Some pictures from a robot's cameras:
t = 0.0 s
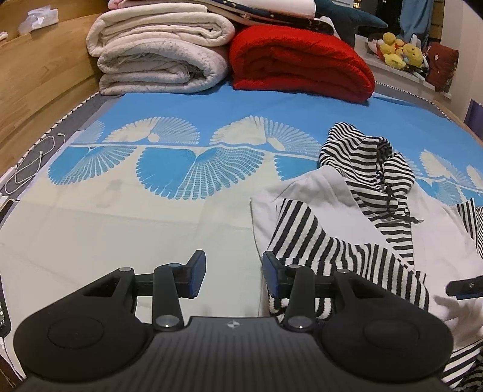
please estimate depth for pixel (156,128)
55.4 cm
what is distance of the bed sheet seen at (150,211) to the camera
35.6 cm
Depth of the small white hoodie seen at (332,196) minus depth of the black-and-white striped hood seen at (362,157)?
-8.2 cm
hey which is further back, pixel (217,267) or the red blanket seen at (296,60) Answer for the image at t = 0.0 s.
The red blanket seen at (296,60)
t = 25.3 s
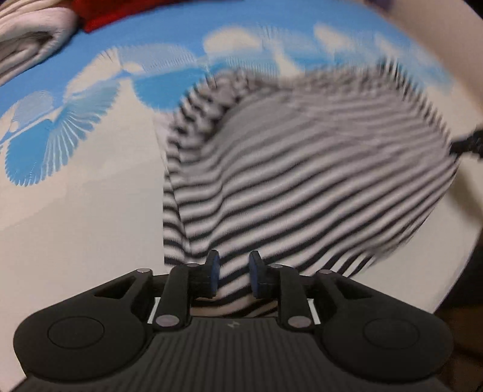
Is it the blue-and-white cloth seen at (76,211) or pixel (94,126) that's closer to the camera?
The blue-and-white cloth seen at (76,211)
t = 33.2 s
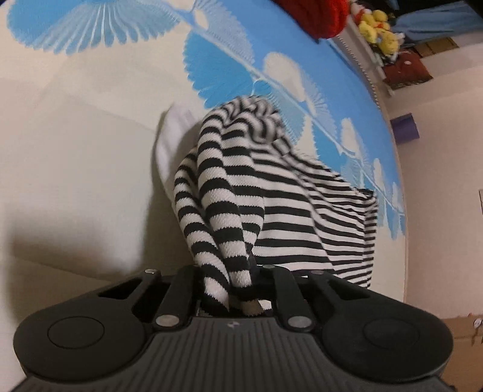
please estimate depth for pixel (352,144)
58.5 cm
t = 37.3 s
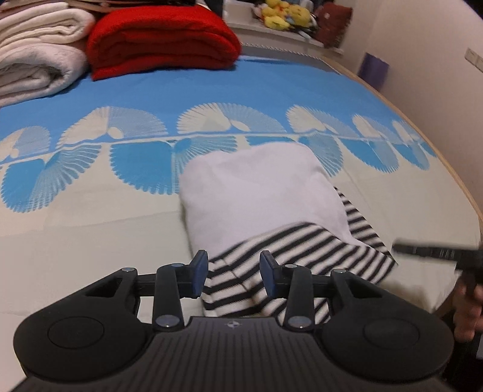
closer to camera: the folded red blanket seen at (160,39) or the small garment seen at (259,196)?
The small garment
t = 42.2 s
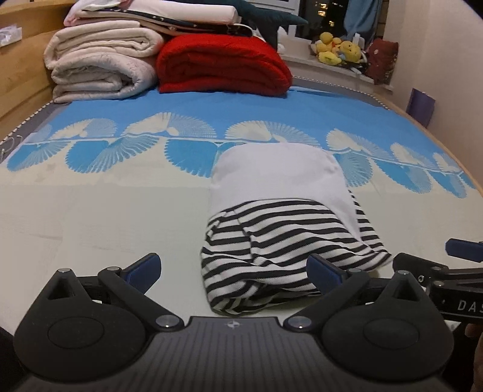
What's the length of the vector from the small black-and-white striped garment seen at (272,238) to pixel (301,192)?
9.5 cm
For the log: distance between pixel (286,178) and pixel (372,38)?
215.1 cm
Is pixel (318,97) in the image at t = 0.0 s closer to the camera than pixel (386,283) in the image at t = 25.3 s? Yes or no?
No
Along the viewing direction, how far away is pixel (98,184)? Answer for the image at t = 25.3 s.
24.0 cm
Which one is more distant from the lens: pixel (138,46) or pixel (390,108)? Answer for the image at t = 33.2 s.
Pixel (390,108)
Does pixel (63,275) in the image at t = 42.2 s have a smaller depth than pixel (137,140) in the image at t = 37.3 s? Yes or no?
Yes
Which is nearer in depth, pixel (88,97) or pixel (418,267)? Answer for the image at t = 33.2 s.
Pixel (88,97)
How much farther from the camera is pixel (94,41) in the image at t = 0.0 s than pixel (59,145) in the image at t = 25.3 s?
36.5 cm
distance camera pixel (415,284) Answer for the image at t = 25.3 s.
20.3 cm
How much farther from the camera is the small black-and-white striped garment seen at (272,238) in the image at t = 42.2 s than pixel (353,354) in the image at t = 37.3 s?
21.7 cm
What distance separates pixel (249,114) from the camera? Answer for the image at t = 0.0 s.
60.5 cm
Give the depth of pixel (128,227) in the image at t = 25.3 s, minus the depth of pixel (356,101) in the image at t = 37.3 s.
-64.5 cm
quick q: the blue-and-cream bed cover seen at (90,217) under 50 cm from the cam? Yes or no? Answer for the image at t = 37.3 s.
Yes
